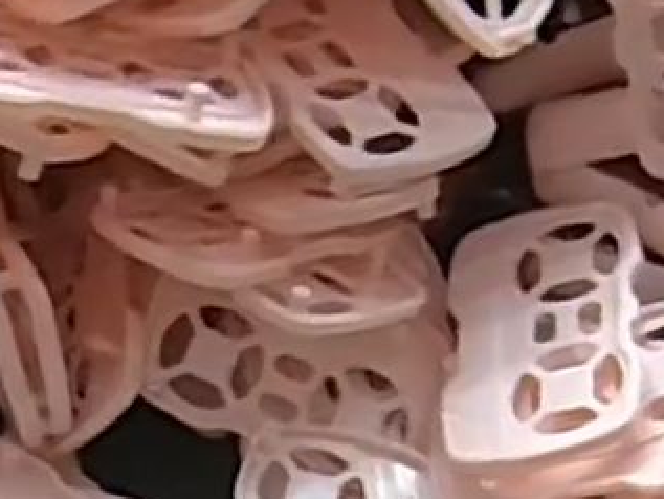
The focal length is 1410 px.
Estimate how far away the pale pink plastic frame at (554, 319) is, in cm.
39.0
